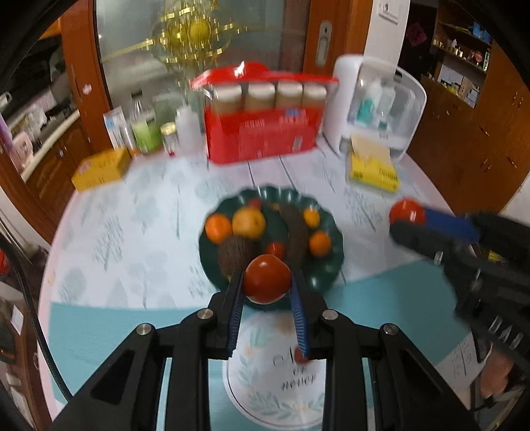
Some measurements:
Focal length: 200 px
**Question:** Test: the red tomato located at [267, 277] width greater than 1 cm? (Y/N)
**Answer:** Y

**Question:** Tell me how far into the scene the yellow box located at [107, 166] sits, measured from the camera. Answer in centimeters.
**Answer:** 40.5 cm

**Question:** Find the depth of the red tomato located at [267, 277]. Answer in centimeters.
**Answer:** 11.1 cm

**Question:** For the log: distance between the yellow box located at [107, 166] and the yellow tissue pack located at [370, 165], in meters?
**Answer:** 0.662 m

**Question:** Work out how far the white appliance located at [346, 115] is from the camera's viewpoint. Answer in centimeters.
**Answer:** 41.4 cm

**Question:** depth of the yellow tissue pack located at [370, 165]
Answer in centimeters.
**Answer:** 41.6 cm

